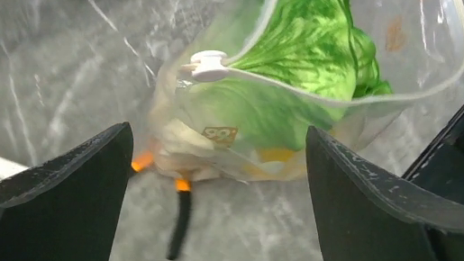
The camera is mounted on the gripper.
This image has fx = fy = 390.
From this vantage point, how far off is the white zipper slider?
=> Close to 19.9 centimetres.
distance left right from fingers to the white zipper slider?
=> Looks like 0.7 centimetres left.
